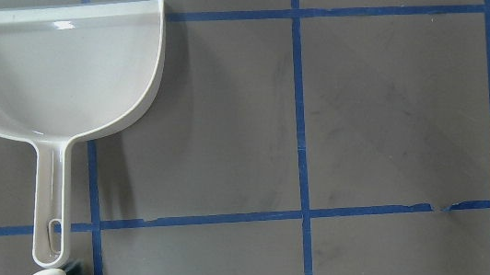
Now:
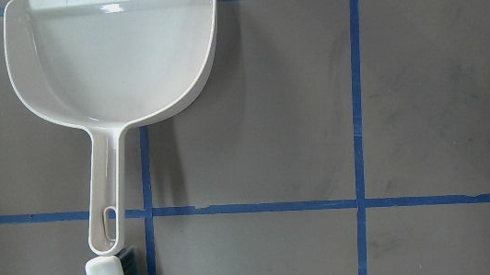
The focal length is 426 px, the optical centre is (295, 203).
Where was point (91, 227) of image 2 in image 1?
[35, 240]
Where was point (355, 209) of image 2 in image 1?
[301, 219]
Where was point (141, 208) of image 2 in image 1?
[88, 221]
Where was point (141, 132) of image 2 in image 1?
[89, 147]
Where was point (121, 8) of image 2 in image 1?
[70, 25]
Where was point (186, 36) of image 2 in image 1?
[135, 54]
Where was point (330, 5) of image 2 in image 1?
[273, 28]
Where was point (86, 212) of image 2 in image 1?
[30, 227]
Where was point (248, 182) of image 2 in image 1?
[196, 195]
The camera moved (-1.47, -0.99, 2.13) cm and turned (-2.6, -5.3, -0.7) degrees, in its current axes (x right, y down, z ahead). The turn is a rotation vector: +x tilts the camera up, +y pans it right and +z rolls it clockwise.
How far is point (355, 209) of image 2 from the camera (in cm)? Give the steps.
Same point in image 1: (301, 219)
Lens distortion: small
Corrected for the turn = (301, 219) rotated by (2.6, 5.3, 0.7) degrees = (340, 200)
Parallax in x = 340 - 355 = -15 px
Pixels from centre = 340 - 295 = 45 px
Depth = (focal length * move right - pixels from centre * move ahead) / parallax = (426 * (-1.47) - 45 * 2.13) / (-15) = (-626.22 - 95.85) / (-15) = -722.07 / (-15) = 48.1 cm
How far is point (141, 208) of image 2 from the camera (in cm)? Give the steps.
Same point in image 1: (88, 221)
Lens distortion: small
Corrected for the turn = (88, 221) rotated by (2.6, 5.3, 0.7) degrees = (135, 199)
Parallax in y = 199 - 208 = -9 px, too small to triangulate
Depth by eye ≈ 49.1 cm
